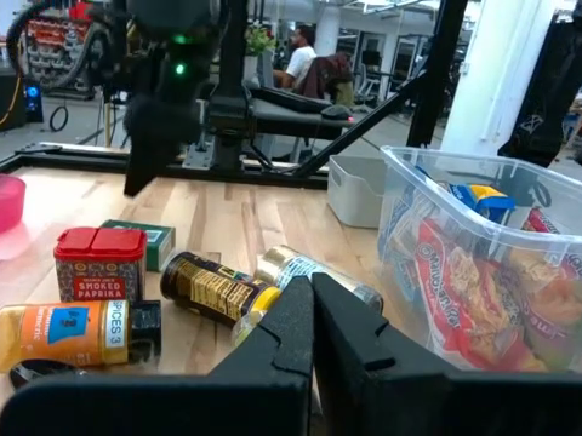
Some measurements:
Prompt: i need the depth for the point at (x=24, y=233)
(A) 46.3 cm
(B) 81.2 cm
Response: A

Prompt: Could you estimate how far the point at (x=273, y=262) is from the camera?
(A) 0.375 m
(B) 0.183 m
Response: A

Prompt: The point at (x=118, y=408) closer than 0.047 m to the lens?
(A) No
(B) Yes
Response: B

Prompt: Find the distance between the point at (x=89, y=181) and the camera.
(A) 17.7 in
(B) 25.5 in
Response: B

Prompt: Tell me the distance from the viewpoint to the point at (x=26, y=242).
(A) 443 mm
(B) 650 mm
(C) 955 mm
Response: A

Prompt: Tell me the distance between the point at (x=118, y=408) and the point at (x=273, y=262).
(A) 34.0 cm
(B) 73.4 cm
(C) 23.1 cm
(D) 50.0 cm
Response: A

